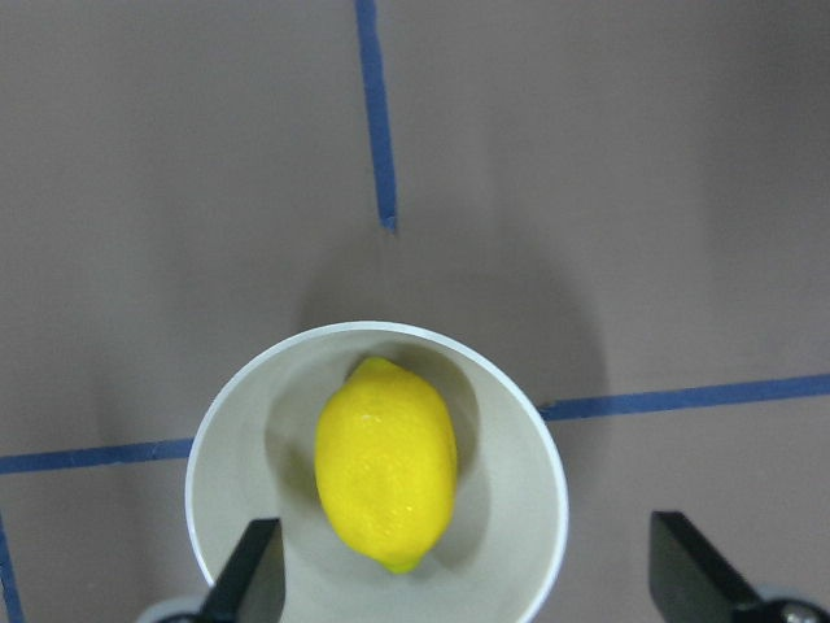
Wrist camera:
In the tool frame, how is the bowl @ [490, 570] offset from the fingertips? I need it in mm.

Right by 21 millimetres / down by 70 millimetres / forward by 103 millimetres.

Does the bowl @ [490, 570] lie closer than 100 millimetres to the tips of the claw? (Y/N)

N.

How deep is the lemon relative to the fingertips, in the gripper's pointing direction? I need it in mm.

79 millimetres.

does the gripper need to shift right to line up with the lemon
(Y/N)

N.

